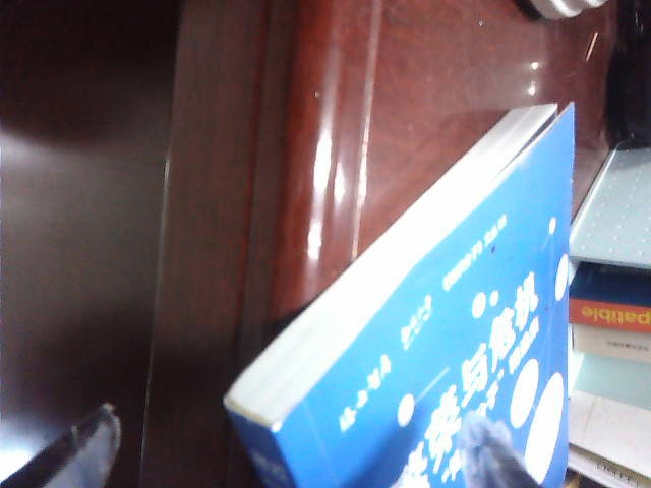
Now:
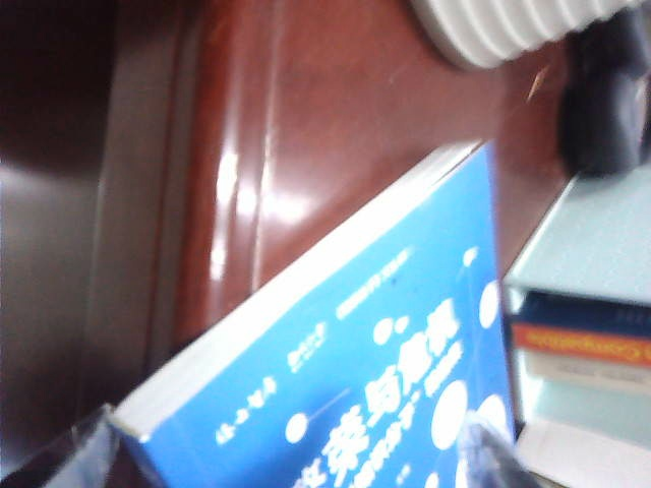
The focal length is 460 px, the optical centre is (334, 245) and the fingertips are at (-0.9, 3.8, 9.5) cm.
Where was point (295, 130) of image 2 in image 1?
[394, 73]
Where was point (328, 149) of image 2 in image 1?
[422, 100]
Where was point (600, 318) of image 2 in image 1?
out of view
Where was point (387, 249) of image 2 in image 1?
[488, 215]
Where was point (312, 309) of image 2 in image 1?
[424, 278]
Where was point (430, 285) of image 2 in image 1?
[520, 256]
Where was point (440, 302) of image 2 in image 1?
[527, 275]
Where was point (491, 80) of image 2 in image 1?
[559, 35]
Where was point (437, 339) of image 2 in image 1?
[522, 313]
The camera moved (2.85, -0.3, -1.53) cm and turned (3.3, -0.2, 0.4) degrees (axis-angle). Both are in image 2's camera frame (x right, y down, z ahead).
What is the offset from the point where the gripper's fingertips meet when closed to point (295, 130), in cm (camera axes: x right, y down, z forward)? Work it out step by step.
Same point in image 1: (394, 73)
Lens distortion: small
With the camera's turn undone = (394, 73) rotated by (-3.3, 0.2, -0.4) degrees = (393, 102)
Disparity in x = 393 - 295 = 98 px
Pixels from centre = 393 - 334 = 59 px
Depth = (focal length · move right - pixels from centre · move ahead) / disparity = (460 · 2.85 - 59 · (-1.53)) / 98 = (1311 - (-90.27)) / 98 = 1401.27 / 98 = 14.3 cm
Right of the camera = (x - centre x) · depth / focal length = (295 - 334) · 14.3 / 460 = -1.2 cm
Down from the camera = (y - centre y) · depth / focal length = (130 - 245) · 14.3 / 460 = -3.6 cm
Offset = (right, down, depth) - fingertips = (-1.2, -3.6, 14.3) - (-0.9, 3.8, 9.5) = (-0.3, -7.4, 4.8) cm
Between the fingers? no
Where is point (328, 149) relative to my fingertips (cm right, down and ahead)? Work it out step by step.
Same point in image 1: (422, 100)
Lens distortion: small
With the camera's turn undone = (422, 100) rotated by (-3.3, 0.2, -0.4) degrees = (421, 128)
Disparity in x = 421 - 328 = 93 px
Pixels from centre = 421 - 334 = 87 px
Depth = (focal length · move right - pixels from centre · move ahead) / disparity = (460 · 2.85 - 87 · (-1.53)) / 93 = (1311 - (-133.11)) / 93 = 1444.11 / 93 = 15.5 cm
Right of the camera = (x - centre x) · depth / focal length = (328 - 334) · 15.5 / 460 = -0.2 cm
Down from the camera = (y - centre y) · depth / focal length = (149 - 245) · 15.5 / 460 = -3.2 cm
Offset = (right, down, depth) - fingertips = (-0.2, -3.2, 15.5) - (-0.9, 3.8, 9.5) = (0.7, -7.0, 6.0) cm
Between the fingers? no
